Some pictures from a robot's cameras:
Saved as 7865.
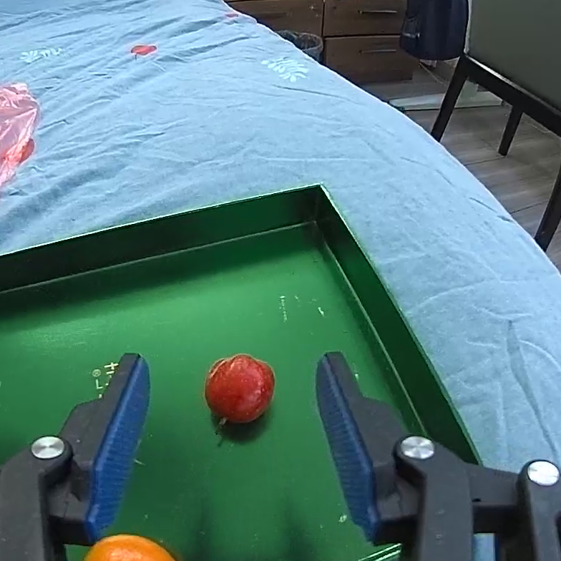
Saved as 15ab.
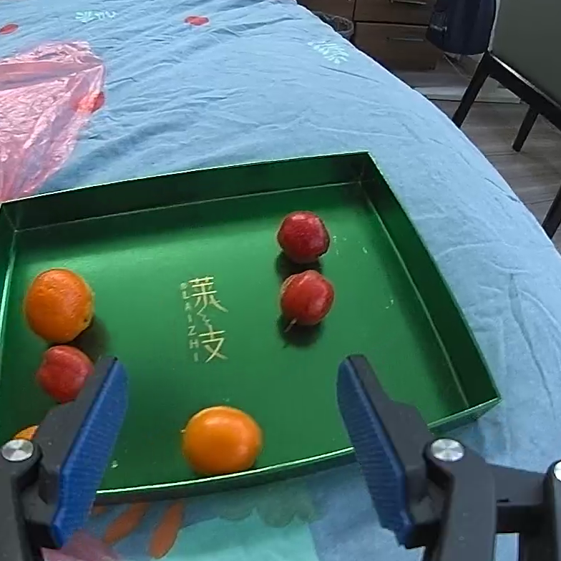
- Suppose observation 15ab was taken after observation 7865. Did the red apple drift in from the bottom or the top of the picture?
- the bottom
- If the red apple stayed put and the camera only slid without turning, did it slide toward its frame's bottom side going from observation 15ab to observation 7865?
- no
